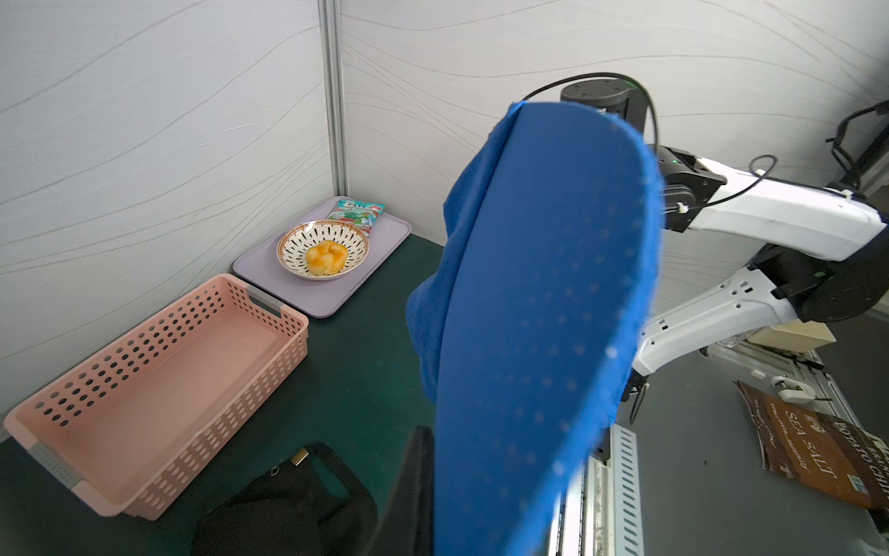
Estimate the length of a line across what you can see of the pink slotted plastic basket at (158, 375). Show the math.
True span ≈ 21.4 cm
Opposite edges: (117, 339), (228, 441)
Span in the image = √((228 - 117)² + (441 - 339)²) = 151 px
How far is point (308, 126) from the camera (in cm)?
75.1
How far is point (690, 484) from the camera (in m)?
0.501
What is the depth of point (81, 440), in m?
0.418
